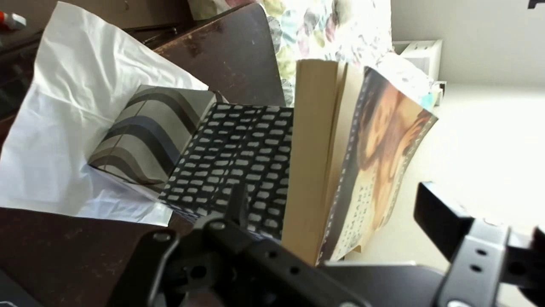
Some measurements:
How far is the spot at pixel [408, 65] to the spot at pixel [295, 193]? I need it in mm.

2384 mm

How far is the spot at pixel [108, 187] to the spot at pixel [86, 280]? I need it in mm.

112 mm

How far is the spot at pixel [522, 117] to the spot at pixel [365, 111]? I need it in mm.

3051 mm

